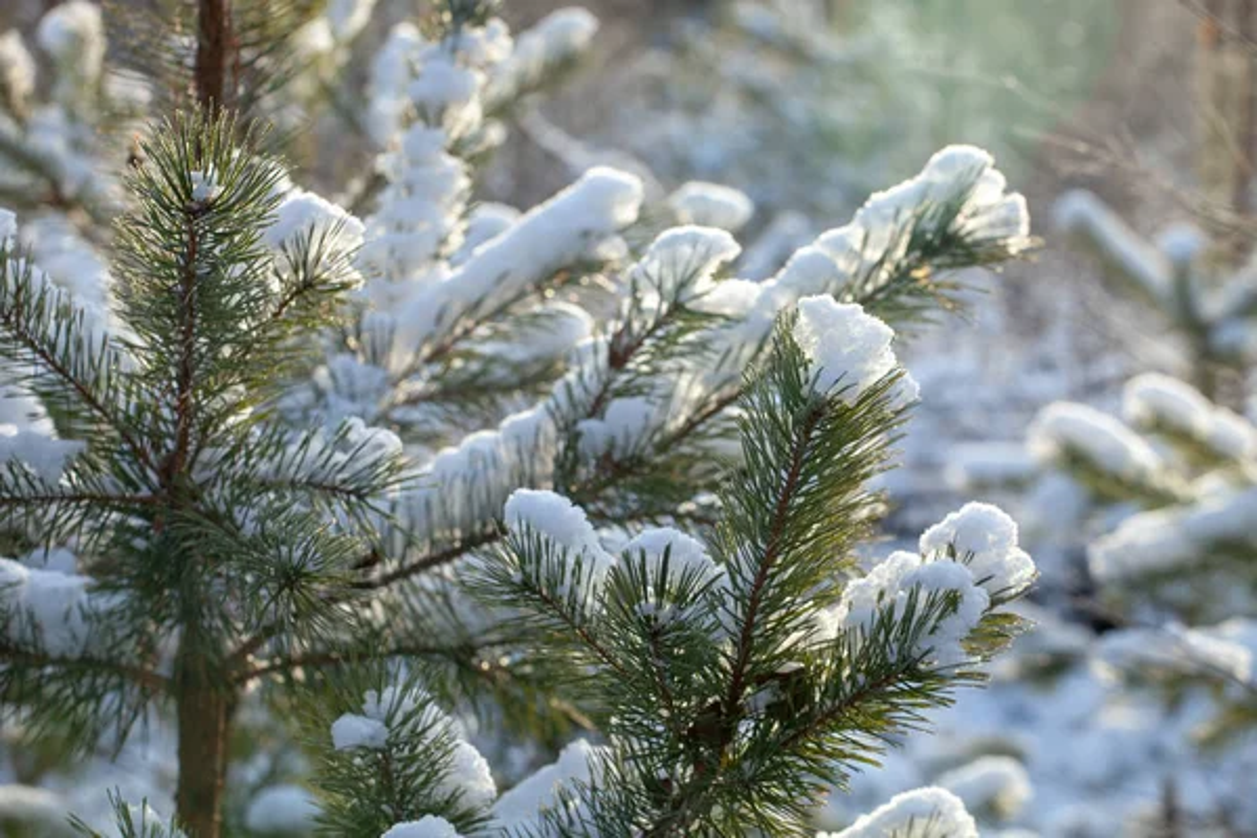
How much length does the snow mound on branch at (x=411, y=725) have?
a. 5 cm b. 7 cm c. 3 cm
b.

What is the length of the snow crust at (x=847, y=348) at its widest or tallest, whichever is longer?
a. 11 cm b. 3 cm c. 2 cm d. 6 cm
d.

